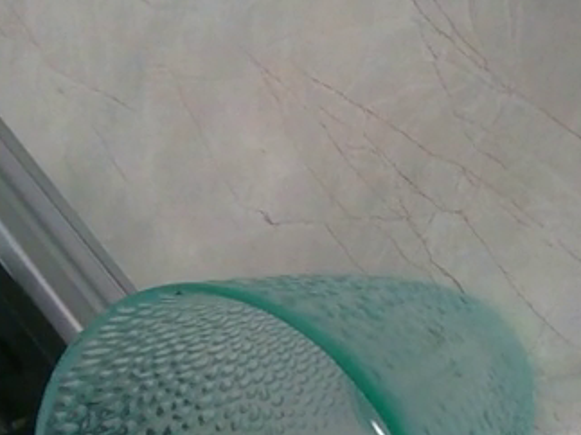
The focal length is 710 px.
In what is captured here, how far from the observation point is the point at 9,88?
276 mm

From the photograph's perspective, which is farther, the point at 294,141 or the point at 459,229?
the point at 294,141

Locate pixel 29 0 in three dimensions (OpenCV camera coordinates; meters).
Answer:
(-0.090, -0.075, 0.268)

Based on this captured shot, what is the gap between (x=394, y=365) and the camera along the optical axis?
10.0 cm

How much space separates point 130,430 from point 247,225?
0.10m

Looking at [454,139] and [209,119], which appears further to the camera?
[209,119]

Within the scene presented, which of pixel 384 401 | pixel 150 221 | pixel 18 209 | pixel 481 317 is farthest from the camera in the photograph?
pixel 18 209

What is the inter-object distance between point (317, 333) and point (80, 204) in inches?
7.10

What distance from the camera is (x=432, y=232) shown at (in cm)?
18.6

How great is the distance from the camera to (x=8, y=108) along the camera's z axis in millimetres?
276

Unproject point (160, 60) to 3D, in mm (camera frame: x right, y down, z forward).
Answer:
(-40, -49, 236)

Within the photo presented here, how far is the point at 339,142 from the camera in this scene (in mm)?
201

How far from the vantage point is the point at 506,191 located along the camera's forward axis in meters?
0.17

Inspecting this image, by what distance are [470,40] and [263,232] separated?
0.269ft

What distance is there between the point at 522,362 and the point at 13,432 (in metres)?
0.17

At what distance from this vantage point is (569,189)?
16.6cm

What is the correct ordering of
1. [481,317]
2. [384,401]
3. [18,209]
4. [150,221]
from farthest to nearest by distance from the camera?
[18,209], [150,221], [481,317], [384,401]

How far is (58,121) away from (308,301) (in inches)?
7.22

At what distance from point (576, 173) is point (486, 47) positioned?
0.04m

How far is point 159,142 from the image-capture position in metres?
0.24

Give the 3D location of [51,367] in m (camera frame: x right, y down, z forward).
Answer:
(-0.084, 0.054, 0.259)

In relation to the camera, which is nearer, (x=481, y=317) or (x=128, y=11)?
(x=481, y=317)

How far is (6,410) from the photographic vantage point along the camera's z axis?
0.892 ft
